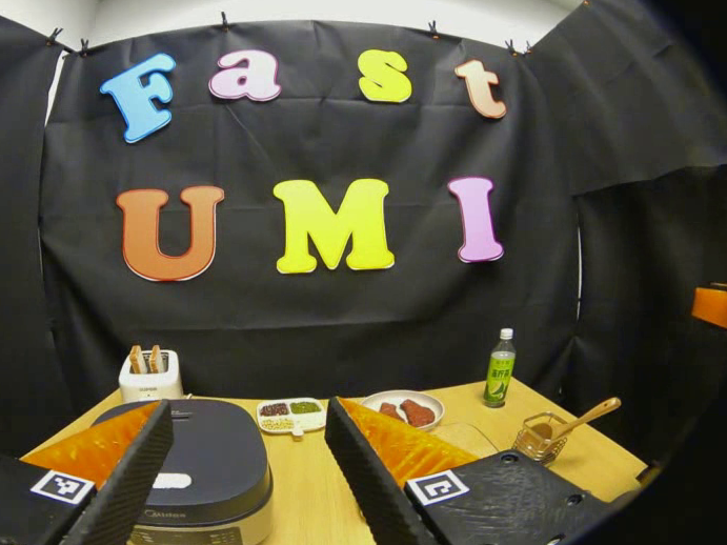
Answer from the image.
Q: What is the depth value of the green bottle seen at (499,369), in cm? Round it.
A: Approximately 69 centimetres.
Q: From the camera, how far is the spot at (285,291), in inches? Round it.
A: The spot at (285,291) sits about 35 inches away.
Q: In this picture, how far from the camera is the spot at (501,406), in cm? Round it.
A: About 69 centimetres from the camera.
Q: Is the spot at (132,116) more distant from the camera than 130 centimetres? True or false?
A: False.
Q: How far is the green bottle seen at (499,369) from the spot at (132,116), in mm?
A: Around 1272 millimetres.
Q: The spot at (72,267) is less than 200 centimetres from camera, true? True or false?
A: True.
